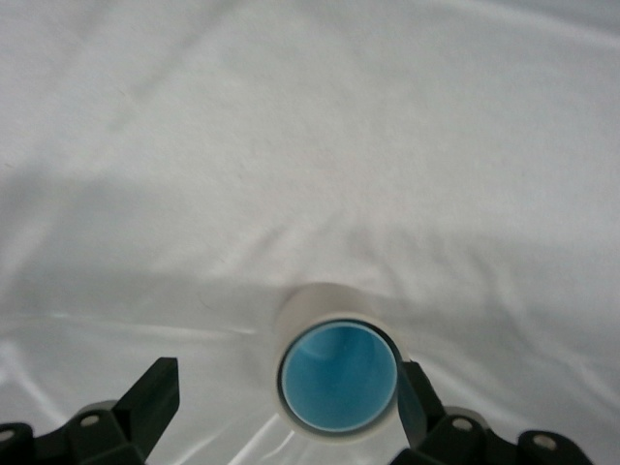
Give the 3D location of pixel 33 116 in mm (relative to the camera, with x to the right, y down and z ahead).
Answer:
(-211, -91, 281)

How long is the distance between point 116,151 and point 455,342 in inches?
12.99

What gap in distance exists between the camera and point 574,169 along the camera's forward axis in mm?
327

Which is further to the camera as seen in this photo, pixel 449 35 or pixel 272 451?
pixel 272 451

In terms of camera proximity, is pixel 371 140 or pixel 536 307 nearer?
pixel 371 140

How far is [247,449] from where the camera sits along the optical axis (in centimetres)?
33.8

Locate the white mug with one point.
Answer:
[320,299]

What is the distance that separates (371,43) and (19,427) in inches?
12.17

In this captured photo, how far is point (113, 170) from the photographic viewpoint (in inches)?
11.49

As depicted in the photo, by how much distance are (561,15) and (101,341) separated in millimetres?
465

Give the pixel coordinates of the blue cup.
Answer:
(339,379)

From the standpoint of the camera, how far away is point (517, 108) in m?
0.314

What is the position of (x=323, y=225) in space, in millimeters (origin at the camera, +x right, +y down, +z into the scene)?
(8, -9, 314)

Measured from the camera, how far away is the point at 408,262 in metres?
0.325

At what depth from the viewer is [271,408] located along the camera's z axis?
0.334 meters

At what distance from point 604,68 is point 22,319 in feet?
1.723

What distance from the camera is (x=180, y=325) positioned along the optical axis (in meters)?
0.315

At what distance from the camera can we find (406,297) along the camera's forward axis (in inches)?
12.99

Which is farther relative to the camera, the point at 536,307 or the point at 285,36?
the point at 536,307
